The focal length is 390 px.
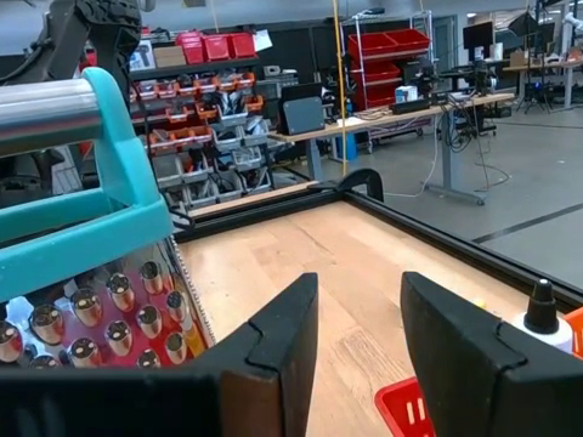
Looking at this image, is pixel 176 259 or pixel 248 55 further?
pixel 248 55

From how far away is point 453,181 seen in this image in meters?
3.076

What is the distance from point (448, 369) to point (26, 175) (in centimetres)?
51.0

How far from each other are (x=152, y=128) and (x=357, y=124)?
3.829 feet

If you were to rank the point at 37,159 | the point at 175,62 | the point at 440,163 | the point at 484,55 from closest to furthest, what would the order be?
the point at 37,159
the point at 175,62
the point at 440,163
the point at 484,55

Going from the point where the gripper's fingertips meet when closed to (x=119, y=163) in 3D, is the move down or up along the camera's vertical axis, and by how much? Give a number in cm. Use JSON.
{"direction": "up", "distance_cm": 4.2}

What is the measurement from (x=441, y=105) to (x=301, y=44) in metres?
2.656

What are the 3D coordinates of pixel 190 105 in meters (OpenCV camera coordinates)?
(-0.550, -0.621, 2.188)

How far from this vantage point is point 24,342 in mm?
145

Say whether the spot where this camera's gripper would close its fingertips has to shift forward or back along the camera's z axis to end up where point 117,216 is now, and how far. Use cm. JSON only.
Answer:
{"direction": "forward", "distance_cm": 4.4}

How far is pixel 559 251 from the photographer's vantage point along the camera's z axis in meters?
2.016

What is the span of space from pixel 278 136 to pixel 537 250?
157.6 centimetres

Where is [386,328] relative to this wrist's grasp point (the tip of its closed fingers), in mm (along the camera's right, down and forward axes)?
(70, 83, 251)

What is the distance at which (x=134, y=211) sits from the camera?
0.156m

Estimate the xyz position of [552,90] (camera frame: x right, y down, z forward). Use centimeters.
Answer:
(377.4, -186.0, 538.3)

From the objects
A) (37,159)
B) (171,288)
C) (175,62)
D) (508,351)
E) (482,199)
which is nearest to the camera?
(508,351)

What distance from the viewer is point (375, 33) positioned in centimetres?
487.0

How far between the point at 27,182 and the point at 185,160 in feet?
5.922

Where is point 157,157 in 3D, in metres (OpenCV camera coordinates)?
(-0.712, -0.328, 2.150)

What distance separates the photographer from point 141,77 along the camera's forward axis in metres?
2.052

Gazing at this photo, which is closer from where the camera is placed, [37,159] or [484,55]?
[37,159]

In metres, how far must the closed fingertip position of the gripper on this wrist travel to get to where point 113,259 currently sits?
0.095

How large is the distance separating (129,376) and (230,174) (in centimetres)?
230.9

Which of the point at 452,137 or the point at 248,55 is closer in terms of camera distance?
the point at 248,55

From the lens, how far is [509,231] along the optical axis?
2332 millimetres

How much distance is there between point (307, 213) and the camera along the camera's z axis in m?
0.707

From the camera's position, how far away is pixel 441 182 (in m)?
3.307
